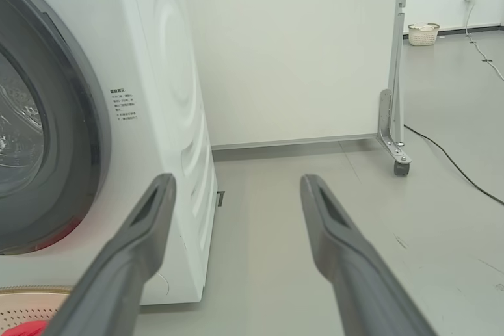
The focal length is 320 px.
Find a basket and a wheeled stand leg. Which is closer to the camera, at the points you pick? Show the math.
Basket: at (4, 308), depth ≈ 58.5 cm
Wheeled stand leg: at (385, 98), depth ≈ 105.3 cm
Comparison: 58.5 < 105.3
Closer to the camera: basket
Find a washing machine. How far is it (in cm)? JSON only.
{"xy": [7, 111], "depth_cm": 47.9}
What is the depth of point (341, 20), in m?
0.935
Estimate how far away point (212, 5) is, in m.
0.947
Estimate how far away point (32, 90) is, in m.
0.424
